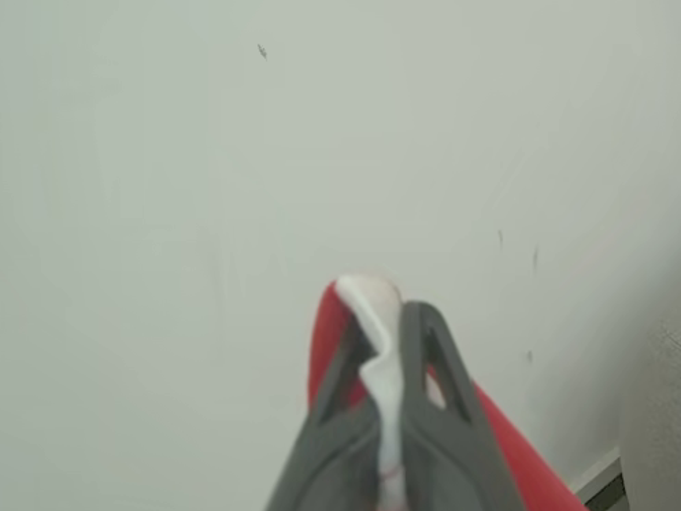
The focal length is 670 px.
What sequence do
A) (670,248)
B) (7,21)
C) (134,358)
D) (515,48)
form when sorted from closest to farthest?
(7,21), (134,358), (515,48), (670,248)

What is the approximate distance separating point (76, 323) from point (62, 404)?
55 millimetres

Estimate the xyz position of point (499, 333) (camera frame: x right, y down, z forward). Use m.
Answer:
(0.153, 0.074, 0.614)

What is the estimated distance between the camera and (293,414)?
1.698 ft

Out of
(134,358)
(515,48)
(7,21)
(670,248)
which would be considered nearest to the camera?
(7,21)

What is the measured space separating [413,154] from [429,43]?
8.5cm

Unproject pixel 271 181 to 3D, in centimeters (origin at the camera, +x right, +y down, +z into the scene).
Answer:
(-4.7, -5.2, 47.7)

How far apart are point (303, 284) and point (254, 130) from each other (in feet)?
0.39

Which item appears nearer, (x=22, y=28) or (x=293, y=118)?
(x=22, y=28)

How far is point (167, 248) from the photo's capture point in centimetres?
44.9

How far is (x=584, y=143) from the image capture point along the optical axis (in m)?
0.62

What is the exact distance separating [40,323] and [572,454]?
54.6 cm

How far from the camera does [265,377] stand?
50.1 cm

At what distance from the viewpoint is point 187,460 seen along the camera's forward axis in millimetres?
482

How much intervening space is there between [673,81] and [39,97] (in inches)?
23.27

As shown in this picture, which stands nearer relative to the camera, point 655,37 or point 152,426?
point 152,426

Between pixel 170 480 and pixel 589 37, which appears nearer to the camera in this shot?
pixel 170 480

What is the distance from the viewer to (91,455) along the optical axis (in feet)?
1.47

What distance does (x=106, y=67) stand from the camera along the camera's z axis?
0.41 m

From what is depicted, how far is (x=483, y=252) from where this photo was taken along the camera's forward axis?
58.5 centimetres

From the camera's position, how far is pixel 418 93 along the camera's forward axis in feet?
1.71

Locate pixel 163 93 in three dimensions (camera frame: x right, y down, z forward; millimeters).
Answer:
(-109, -101, 430)

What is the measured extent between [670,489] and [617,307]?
10.70 inches
